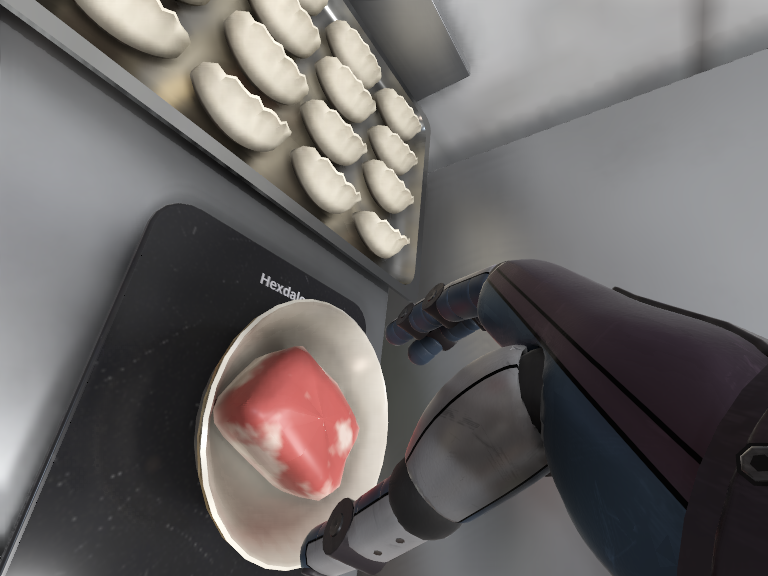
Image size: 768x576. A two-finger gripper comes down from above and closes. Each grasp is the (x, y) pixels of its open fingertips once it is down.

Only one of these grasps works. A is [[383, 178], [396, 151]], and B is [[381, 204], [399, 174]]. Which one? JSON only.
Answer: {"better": "B", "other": "blocked"}

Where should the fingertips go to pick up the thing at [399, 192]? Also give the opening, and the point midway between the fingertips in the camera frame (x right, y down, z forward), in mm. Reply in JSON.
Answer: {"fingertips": [[386, 214], [395, 165]], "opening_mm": 61, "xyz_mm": [7, -93, 365]}

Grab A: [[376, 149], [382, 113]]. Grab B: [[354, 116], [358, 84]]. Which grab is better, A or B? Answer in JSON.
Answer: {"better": "B", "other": "misses"}

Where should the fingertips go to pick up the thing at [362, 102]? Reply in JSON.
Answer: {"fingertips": [[340, 109], [356, 74]]}

